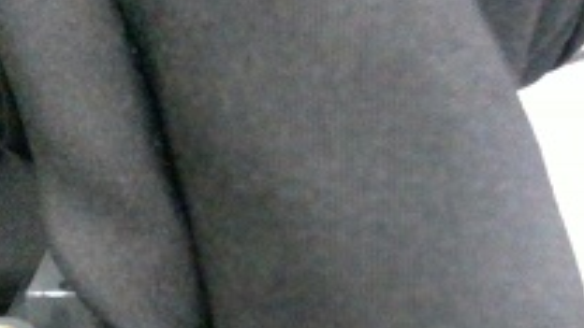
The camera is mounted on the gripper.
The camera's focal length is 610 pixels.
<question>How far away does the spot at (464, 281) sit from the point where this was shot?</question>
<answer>Along the camera's viewing axis, the spot at (464, 281) is 6 centimeters out.</answer>
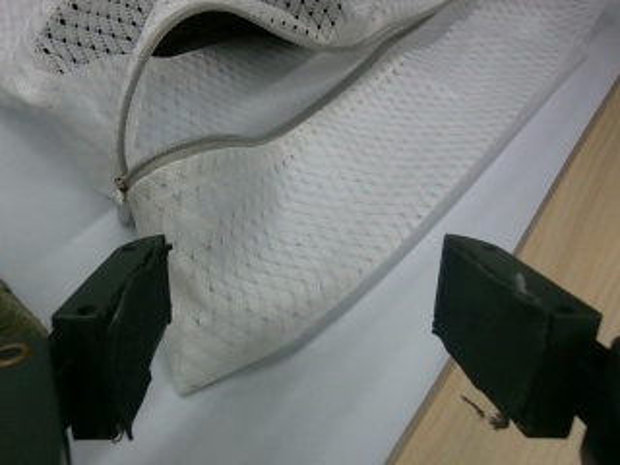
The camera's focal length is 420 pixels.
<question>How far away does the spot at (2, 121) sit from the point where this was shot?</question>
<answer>Along the camera's viewing axis, the spot at (2, 121) is 19 centimeters out.</answer>
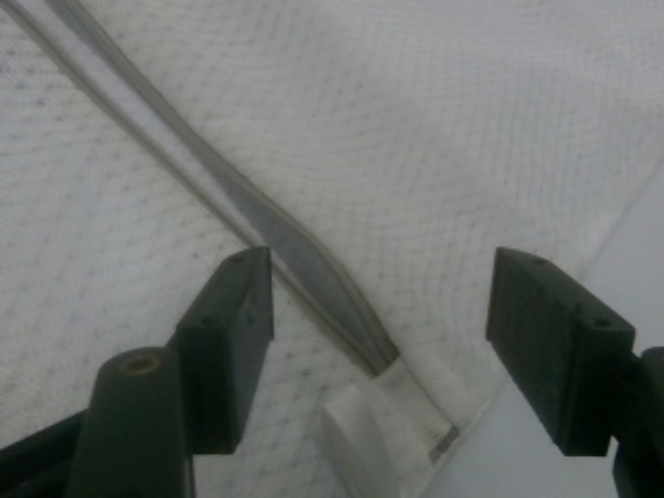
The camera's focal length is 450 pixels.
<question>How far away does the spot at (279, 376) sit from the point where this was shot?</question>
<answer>Along the camera's viewing axis, the spot at (279, 376) is 12 centimeters out.</answer>
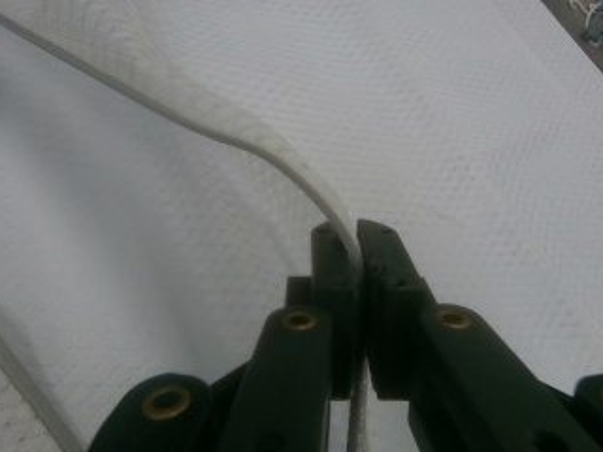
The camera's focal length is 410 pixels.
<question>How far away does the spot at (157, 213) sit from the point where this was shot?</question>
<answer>Along the camera's viewing axis, the spot at (157, 213) is 18 centimeters out.</answer>
